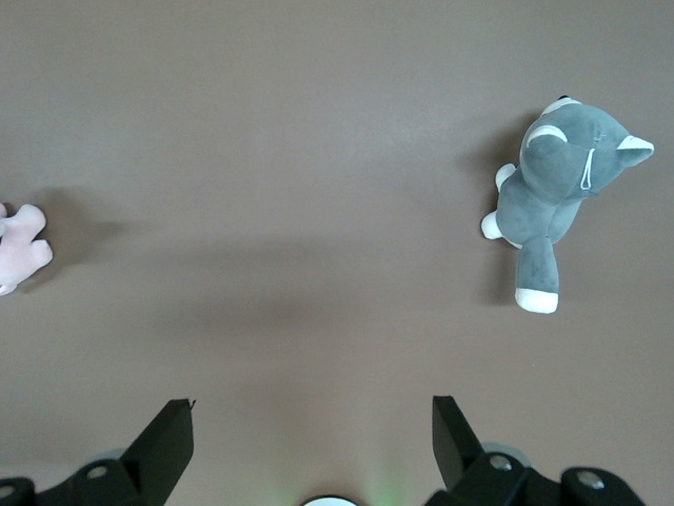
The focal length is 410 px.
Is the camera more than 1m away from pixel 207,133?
no
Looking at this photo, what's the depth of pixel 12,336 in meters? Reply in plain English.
The estimated depth of pixel 12,336 from the camera is 0.657m.
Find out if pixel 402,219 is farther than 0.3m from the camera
yes
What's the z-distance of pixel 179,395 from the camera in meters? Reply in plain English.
Measured from the camera, pixel 179,395 is 0.673m away.
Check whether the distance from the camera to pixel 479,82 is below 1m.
yes
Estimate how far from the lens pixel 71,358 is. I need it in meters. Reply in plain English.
From the viewpoint of this photo, pixel 71,358 is 0.663m away.
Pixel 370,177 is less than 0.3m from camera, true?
no
